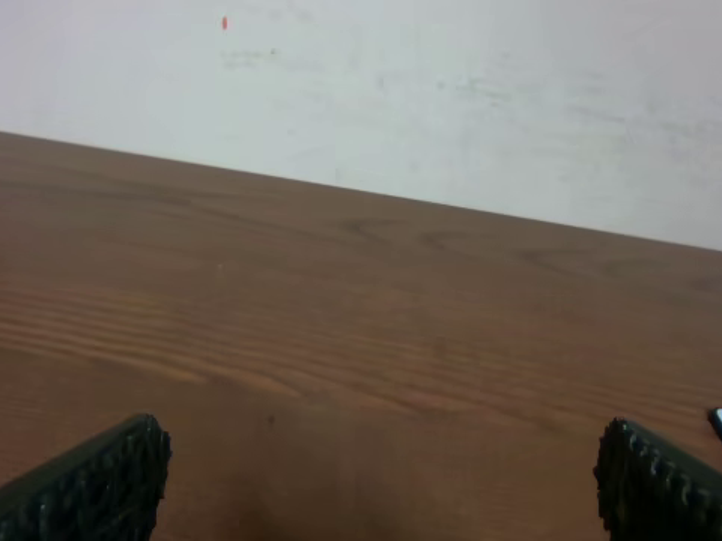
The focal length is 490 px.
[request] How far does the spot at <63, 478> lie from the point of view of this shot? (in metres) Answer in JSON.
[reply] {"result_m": 0.069}
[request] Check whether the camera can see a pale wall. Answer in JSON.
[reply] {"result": true}
